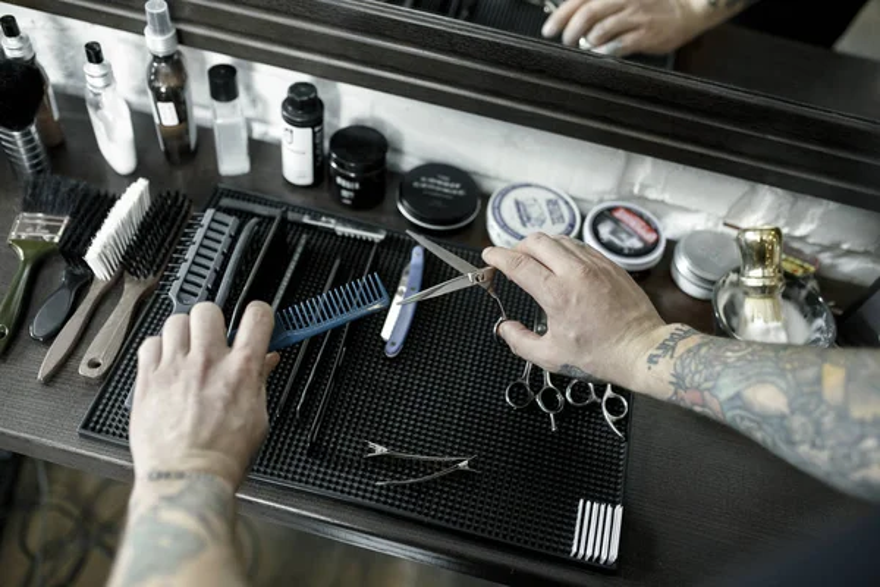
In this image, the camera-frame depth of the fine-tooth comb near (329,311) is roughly 1001 millimeters.
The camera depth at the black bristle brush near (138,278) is 1018 millimeters.
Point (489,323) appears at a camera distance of 1044 millimeters.
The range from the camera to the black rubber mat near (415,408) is 978 millimeters.
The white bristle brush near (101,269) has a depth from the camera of 999 millimeters.
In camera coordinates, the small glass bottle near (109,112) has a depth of 1070 millimeters.
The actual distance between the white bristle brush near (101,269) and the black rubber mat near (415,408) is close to 293 millimeters.
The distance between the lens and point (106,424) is 939 millimeters.
